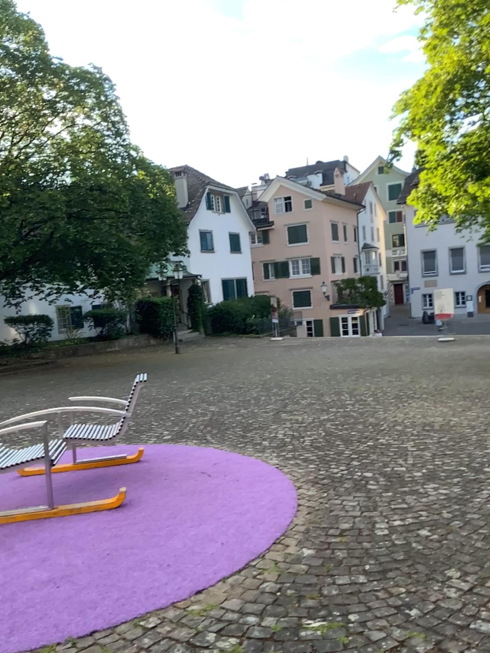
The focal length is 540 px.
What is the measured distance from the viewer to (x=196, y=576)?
2.84 m

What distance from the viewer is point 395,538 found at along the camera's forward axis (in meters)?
3.16

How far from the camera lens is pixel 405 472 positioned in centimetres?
441

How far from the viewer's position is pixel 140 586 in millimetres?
2768

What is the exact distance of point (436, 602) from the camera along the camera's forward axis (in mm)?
2420

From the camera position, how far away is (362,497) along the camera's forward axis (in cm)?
393

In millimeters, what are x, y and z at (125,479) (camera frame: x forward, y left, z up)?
(4668, 1023, -1380)

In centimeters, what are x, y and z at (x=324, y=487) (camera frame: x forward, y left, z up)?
(425, -63, -132)

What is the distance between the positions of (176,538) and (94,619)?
0.97 meters

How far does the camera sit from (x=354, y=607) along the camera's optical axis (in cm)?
245

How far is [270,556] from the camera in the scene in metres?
3.08

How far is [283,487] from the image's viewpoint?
14.0ft

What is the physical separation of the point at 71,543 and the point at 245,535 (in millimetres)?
1086

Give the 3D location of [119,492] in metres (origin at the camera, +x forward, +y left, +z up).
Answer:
(4.30, 0.98, -1.37)
